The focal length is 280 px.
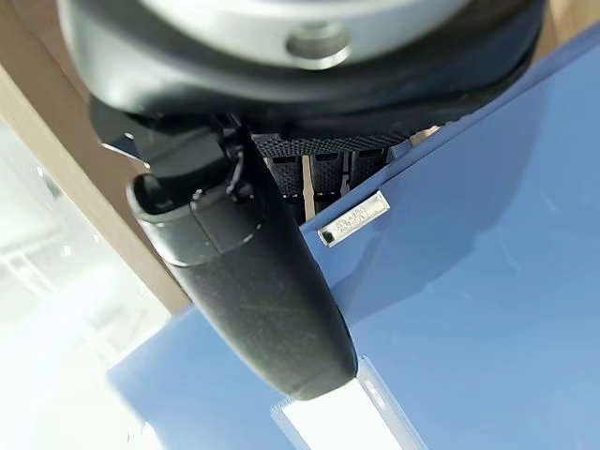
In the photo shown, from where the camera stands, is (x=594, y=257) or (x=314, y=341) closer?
(x=314, y=341)

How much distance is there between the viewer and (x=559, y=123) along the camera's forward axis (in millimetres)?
93

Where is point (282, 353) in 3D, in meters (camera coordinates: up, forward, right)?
(-0.031, 0.074, -0.004)

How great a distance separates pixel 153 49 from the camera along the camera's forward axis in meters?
0.041

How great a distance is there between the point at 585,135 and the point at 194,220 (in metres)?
0.125

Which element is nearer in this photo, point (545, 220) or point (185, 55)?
point (185, 55)

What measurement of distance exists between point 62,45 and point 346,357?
0.830 ft

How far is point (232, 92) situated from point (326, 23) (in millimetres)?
18

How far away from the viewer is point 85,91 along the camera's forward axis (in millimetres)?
189

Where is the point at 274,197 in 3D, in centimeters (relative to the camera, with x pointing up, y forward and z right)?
(0.8, 6.0, -0.5)

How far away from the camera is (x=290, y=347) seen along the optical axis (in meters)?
0.073

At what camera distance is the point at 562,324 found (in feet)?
0.365

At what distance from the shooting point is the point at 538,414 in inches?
4.99

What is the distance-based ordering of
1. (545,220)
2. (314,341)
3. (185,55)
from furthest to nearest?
(545,220)
(314,341)
(185,55)

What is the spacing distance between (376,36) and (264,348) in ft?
0.223

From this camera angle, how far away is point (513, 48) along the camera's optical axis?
0.046m

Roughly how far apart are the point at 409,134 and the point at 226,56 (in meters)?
0.044

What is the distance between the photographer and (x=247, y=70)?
4.3 cm

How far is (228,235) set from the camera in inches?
2.22

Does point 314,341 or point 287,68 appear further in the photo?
point 314,341

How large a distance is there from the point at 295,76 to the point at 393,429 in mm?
160

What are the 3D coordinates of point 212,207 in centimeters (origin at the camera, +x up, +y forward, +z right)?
(0.5, 5.4, -1.6)

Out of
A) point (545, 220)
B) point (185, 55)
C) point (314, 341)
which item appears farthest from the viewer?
point (545, 220)
